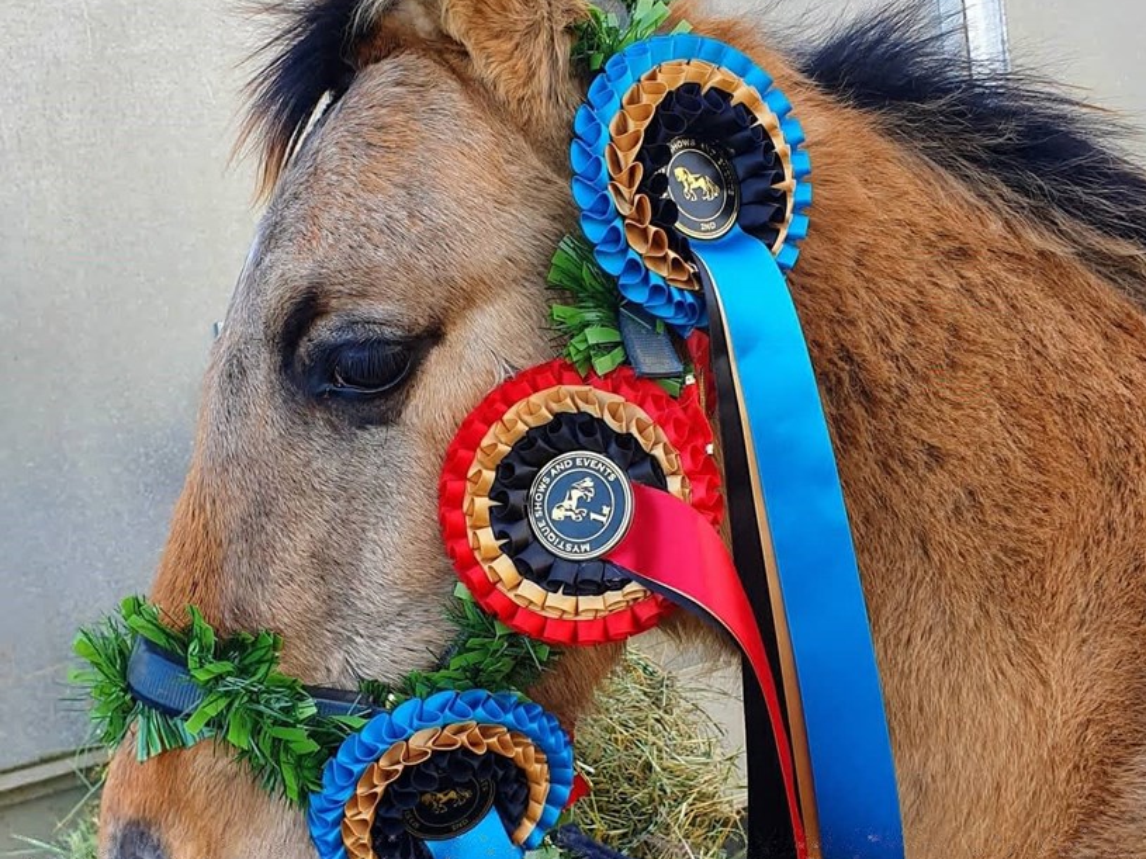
From the image, the width of the blue rosette seen at 603,189 is estimated at 11.6 cm.
The distance from the blue rosette seen at 603,189 to the blue and gold rosette seen at 727,270 is 6.1 cm.
Side to side, the width of the red rosette seen at 530,411 is about 11.5 cm.
From the lens, the blue ribbon streamer seen at 810,560 is about 61.4 cm away.
